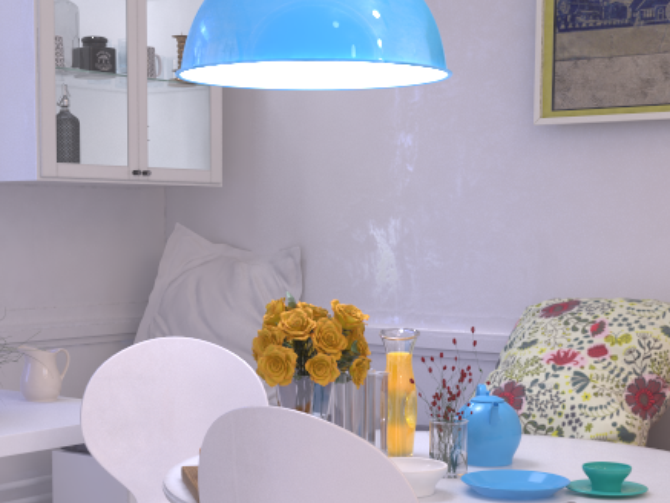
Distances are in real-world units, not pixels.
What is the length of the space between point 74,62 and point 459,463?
2077mm

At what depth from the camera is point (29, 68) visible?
4.01m

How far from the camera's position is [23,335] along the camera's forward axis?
443 cm

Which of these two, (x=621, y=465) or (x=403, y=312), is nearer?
(x=621, y=465)

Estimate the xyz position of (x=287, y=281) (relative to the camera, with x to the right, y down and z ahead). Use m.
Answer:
(-0.16, 0.10, 4.62)

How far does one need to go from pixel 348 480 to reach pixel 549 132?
2.30 metres

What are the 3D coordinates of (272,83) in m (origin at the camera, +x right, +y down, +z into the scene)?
(-0.14, -0.37, 3.09)

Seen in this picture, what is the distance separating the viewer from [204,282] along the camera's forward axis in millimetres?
4672

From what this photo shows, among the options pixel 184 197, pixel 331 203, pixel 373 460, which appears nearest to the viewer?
pixel 373 460

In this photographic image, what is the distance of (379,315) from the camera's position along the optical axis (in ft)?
14.5

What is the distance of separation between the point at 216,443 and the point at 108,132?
2.28 metres

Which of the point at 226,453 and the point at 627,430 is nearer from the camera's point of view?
the point at 226,453

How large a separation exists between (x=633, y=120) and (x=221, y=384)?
4.70ft

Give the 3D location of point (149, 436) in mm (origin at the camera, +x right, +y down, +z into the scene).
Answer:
(-439, 436, 3176)

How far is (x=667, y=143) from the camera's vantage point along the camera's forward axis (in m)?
3.84

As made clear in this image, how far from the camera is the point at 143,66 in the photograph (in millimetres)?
4338

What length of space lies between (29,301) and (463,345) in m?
1.44

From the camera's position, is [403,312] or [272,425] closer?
[272,425]

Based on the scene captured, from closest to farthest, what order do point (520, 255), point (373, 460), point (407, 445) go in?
point (373, 460) → point (407, 445) → point (520, 255)

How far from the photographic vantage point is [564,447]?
295 centimetres

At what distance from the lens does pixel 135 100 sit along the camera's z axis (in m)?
4.31

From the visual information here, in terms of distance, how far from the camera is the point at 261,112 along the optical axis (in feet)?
15.5

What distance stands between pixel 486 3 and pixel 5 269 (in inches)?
68.2
